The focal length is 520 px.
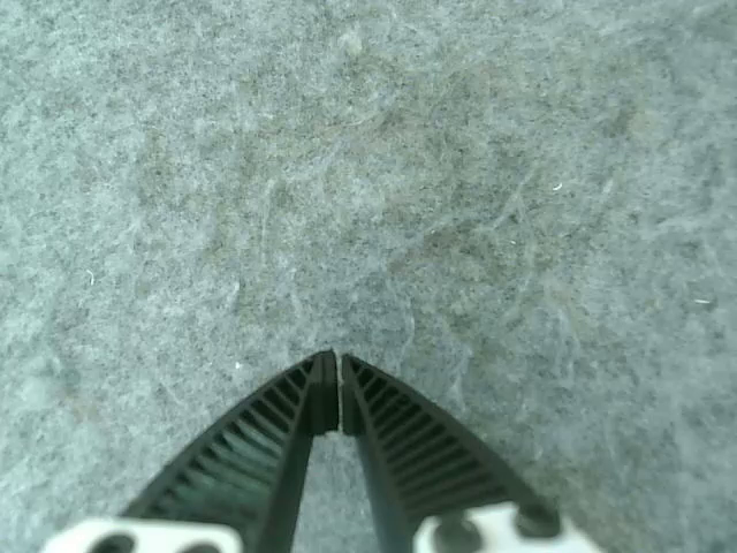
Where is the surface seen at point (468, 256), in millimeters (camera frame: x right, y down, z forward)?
(32, -7, 164)

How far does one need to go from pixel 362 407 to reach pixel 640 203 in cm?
11.7

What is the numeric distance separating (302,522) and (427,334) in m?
0.064

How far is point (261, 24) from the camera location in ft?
0.627

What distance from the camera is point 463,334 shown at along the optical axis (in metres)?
0.157

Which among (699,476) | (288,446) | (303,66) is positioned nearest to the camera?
(288,446)

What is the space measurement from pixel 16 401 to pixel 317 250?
4.00 inches

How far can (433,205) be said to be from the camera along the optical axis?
0.554 ft

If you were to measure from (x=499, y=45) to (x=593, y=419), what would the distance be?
0.129 metres

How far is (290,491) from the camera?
9.4 centimetres

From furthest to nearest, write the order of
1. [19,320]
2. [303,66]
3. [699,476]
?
[303,66] → [19,320] → [699,476]

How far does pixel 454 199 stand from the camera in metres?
0.169

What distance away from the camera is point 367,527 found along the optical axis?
14.4 centimetres

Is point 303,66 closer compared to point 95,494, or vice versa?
point 95,494

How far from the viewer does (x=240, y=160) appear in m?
0.176

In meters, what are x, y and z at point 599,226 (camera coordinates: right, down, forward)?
(0.074, -0.016, 0.165)

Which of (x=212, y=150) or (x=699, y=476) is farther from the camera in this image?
(x=212, y=150)

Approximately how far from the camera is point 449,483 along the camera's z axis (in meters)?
0.085

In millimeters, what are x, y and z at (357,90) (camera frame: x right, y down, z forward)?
(-3, -65, 182)

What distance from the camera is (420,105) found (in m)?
0.179

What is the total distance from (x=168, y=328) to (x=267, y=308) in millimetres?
31

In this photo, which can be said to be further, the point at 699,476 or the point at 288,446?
the point at 699,476

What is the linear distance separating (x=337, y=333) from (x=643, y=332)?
0.091 metres
